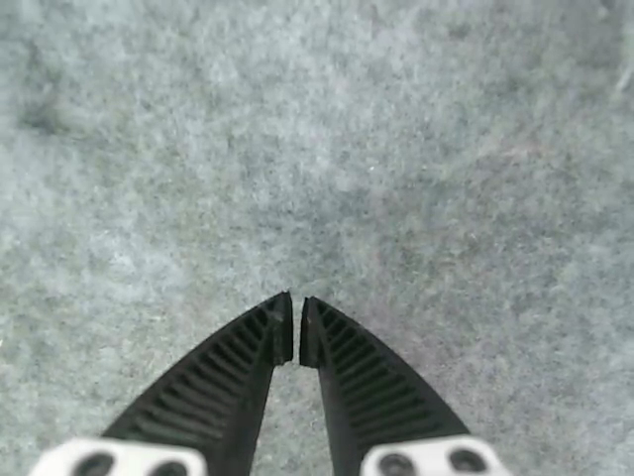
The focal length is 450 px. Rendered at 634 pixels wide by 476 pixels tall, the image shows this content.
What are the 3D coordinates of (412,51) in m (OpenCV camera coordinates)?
(0.024, -0.052, 0.125)

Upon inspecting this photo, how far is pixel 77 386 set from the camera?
0.14 m

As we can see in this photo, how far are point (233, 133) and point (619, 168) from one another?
114 mm

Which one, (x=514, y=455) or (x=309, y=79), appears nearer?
(x=309, y=79)

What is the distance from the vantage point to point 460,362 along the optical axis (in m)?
0.14

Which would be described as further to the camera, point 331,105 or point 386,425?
point 331,105

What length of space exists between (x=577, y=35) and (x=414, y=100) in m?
0.05

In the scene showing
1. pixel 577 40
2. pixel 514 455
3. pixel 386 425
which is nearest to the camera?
pixel 386 425

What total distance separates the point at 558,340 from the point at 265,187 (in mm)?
105

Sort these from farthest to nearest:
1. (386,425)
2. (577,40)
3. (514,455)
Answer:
(514,455), (577,40), (386,425)

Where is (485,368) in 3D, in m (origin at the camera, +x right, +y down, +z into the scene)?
(0.052, 0.042, 0.145)

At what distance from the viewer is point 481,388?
0.483ft

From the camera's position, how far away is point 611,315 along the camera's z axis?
0.14 m

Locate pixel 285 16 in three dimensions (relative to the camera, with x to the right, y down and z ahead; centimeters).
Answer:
(-1.1, -6.0, 12.2)

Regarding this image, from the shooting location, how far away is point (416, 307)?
0.14 m

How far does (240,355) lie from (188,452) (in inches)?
1.19

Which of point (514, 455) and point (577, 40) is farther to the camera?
point (514, 455)

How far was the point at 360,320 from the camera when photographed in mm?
140

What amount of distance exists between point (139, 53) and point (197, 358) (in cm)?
8.3

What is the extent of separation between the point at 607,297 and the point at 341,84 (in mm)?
106

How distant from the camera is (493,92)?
0.417 ft

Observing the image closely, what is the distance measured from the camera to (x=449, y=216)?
134 mm

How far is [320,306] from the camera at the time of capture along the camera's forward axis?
0.406 ft
